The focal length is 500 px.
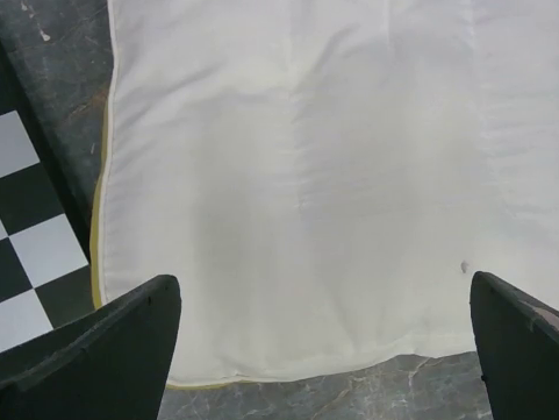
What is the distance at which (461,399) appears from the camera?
38.4 centimetres

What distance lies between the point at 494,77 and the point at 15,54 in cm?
32.8

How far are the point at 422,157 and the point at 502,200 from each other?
5.8cm

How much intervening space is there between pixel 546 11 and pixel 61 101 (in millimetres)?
340

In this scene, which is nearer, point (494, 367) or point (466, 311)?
point (494, 367)

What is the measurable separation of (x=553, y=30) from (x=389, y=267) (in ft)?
0.644

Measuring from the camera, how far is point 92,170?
370 millimetres

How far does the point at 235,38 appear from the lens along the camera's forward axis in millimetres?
304

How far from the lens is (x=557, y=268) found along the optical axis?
0.300 m

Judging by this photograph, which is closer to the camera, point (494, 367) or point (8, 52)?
point (494, 367)

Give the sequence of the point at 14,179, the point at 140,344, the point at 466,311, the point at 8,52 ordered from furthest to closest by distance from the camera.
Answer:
the point at 8,52, the point at 14,179, the point at 466,311, the point at 140,344

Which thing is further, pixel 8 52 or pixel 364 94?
pixel 8 52

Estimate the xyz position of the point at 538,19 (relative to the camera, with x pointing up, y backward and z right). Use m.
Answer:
(0.127, -0.321, 0.173)

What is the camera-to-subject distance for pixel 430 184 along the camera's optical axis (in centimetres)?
29.8

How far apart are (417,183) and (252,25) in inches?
5.39

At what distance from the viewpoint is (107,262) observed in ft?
0.949

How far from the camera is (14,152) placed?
33.0cm

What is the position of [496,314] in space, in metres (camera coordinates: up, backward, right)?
(-0.026, -0.120, 0.054)

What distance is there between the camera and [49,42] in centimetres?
37.4

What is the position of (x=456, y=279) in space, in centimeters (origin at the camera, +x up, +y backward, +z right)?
(-4.2, -29.0, 10.6)

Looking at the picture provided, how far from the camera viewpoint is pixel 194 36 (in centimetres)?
30.2

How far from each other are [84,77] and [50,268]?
5.48 inches

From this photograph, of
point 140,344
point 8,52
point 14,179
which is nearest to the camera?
point 140,344
